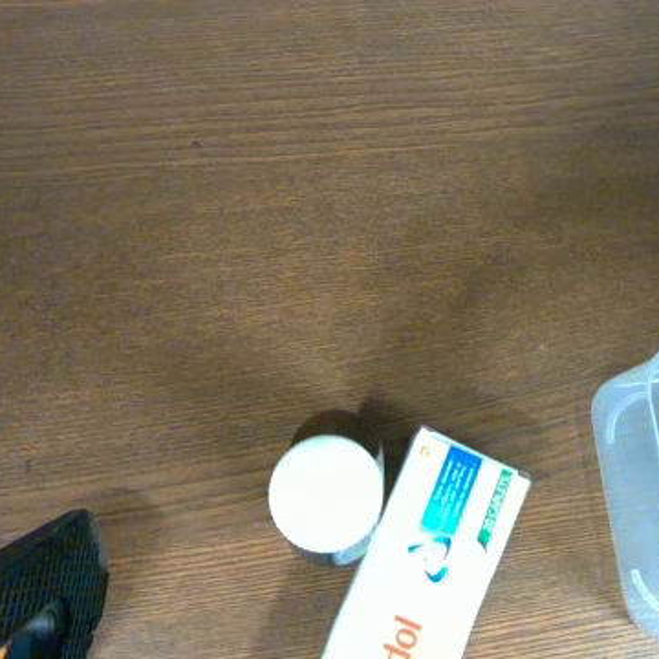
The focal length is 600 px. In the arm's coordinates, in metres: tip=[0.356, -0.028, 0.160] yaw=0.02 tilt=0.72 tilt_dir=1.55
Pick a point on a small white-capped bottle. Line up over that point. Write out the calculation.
Small white-capped bottle: pixel (326, 493)
Spot straight below the gripper: (381, 521)
Gap right in the image ≈ -0.014 m
Gap up in the image ≈ 0.006 m
Image right, in the arm's axes = (cos(yaw), sin(yaw)) = (cos(0.02), sin(0.02)) = (1.000, 0.020)
Image up, in the arm's axes = (-sin(yaw), cos(yaw)) = (-0.020, 1.000)
Move = gap right × image right + gap up × image up = -0.014 × (1.000, 0.020) + 0.006 × (-0.020, 1.000) = (-0.014, 0.006) m
Goal = tip + move = (0.356, -0.028) + (-0.014, 0.006) = (0.342, -0.022) m
Length of the move = √((-0.014)² + 0.006²) = 0.015 m
Lined up to begin with (within 0.02 m)? 0.015 < 0.02, so yes
